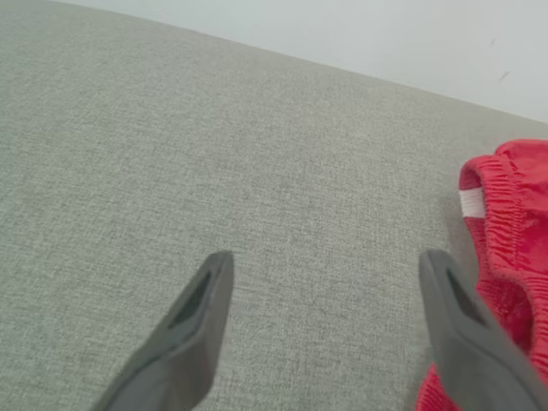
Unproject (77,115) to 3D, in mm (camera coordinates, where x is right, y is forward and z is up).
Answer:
(-116, 289, 53)

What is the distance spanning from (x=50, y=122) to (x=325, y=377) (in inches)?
8.37

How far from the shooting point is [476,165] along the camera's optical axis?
0.240m

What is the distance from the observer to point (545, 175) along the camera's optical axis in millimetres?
233

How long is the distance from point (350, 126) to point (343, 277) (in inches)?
5.99

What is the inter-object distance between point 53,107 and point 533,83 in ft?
2.008

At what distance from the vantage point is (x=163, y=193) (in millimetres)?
243

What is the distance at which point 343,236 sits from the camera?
0.239 metres

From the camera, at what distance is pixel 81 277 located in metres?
0.198

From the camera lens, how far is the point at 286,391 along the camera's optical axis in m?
0.173

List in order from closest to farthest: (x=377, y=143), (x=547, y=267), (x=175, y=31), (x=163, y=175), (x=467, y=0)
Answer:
(x=547, y=267), (x=163, y=175), (x=377, y=143), (x=175, y=31), (x=467, y=0)

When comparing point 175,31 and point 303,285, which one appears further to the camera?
point 175,31

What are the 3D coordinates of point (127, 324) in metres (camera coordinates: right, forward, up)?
(-0.058, 0.185, -0.048)

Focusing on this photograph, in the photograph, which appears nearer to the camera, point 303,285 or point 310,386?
point 310,386

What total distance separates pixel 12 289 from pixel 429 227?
8.08 inches

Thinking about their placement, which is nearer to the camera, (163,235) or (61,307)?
(61,307)

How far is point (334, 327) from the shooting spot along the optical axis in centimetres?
19.7

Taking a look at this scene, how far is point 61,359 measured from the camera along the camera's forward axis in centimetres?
17.1

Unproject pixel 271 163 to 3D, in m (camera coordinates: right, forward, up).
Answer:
(-0.001, 0.278, 0.025)

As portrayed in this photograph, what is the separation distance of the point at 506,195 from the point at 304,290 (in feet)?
0.372

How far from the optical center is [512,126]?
16.71 inches

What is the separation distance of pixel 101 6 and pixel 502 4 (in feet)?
1.716

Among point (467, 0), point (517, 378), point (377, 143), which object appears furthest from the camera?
point (467, 0)
